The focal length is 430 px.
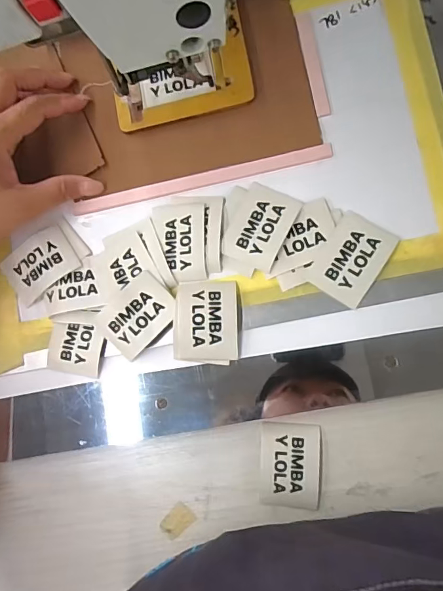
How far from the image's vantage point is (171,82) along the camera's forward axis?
13.08 inches

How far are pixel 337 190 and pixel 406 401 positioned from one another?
0.157m

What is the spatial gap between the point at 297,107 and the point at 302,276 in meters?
0.127

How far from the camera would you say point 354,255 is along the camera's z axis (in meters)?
0.293

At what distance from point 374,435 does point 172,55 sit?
0.906 feet

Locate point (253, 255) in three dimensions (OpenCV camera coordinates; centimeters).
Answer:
(2.3, -2.8, 30.3)

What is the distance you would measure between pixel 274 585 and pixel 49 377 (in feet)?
0.674

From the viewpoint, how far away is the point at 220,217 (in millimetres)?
311

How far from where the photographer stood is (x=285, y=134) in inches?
12.46

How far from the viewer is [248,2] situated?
1.082 ft

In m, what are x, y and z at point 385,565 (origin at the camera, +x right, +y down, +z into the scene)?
(0.070, 0.116, 0.185)

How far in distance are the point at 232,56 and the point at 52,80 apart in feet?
0.459

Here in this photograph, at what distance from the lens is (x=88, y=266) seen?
32.3 centimetres

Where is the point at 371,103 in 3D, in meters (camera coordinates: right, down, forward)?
(0.108, -0.138, 0.309)

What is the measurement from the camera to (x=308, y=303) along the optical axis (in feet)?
0.980

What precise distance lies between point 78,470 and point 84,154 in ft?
0.793

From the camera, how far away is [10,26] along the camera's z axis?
20.6 centimetres

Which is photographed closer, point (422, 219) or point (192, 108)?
point (422, 219)

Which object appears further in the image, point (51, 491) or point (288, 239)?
point (51, 491)

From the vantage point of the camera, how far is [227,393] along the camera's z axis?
607 mm
